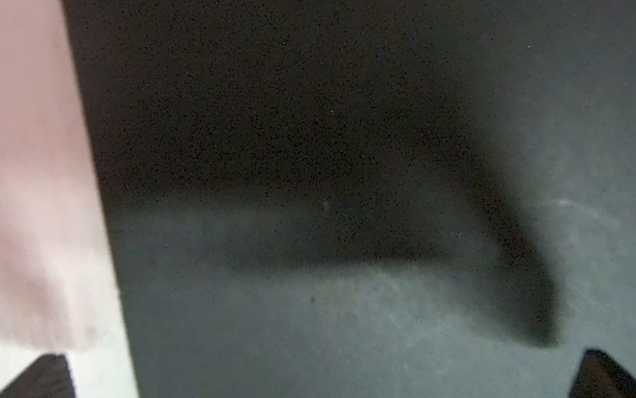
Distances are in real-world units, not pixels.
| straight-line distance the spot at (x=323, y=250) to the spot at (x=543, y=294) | 4.5 cm |
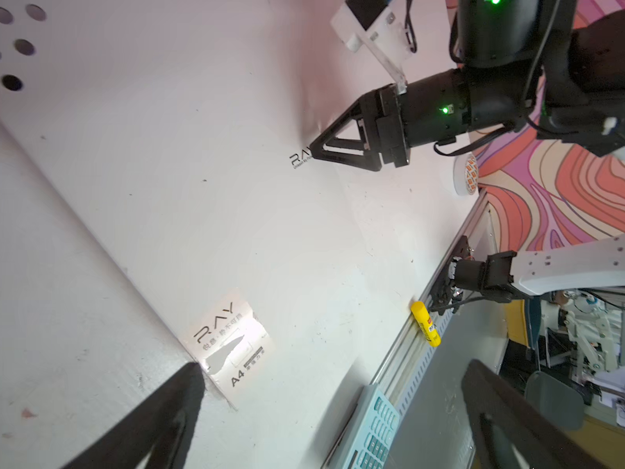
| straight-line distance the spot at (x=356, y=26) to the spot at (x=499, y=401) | 26.8 cm |
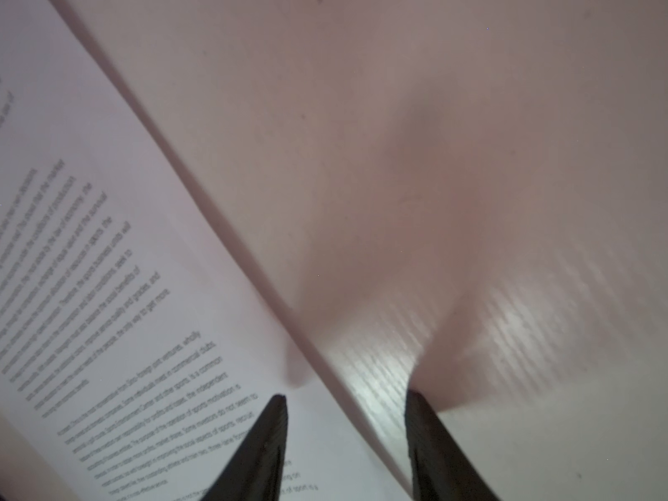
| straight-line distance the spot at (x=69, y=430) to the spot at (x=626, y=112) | 27.0 cm |
